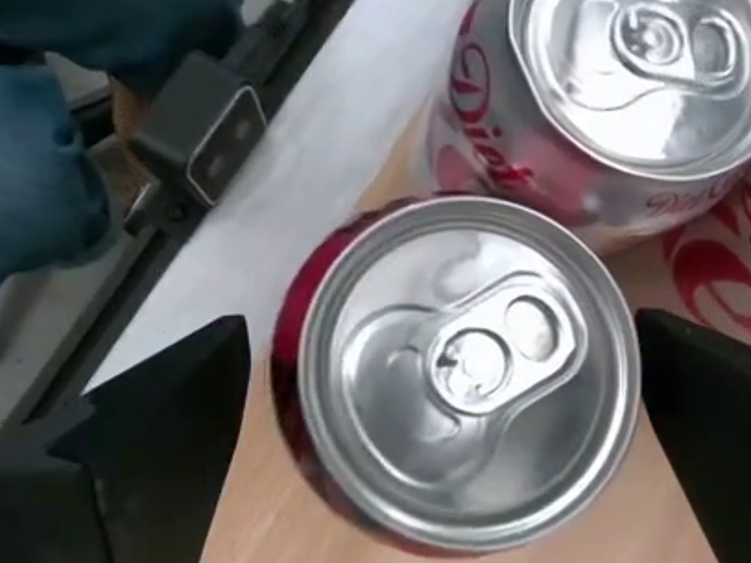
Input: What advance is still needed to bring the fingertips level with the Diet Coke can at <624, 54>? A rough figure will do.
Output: 2 cm.
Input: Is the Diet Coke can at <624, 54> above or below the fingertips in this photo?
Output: Above.
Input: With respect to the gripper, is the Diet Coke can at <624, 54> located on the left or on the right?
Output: Right.
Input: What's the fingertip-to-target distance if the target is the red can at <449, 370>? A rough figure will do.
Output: 2 cm.
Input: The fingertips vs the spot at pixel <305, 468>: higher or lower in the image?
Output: Higher.
